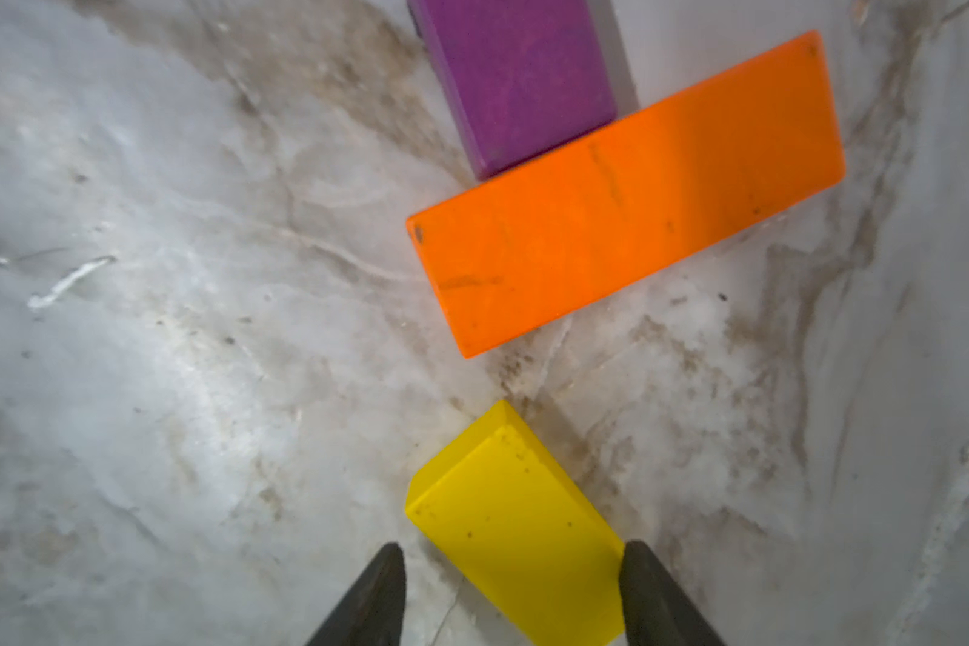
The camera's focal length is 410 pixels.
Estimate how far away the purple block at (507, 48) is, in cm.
7.5
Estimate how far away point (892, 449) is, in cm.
11.9
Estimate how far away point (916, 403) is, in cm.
11.7
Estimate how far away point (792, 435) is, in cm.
11.4
